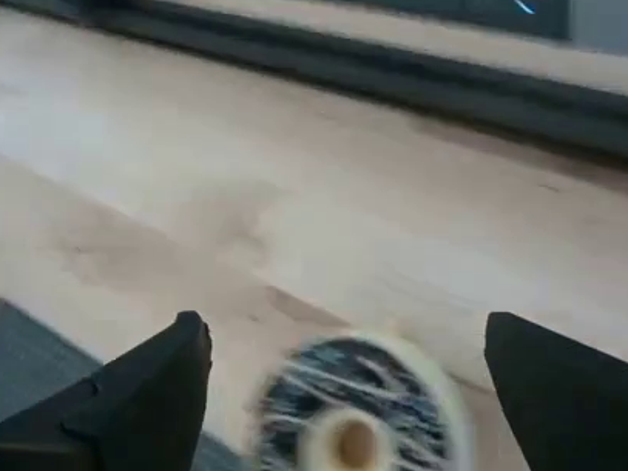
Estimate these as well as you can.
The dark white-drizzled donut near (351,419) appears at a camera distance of 0.174 m.
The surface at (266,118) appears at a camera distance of 0.249 m.
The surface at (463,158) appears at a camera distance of 0.211 m.
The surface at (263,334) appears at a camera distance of 0.221 m.
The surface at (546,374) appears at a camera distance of 0.084 m.
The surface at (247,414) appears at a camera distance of 0.214 m.
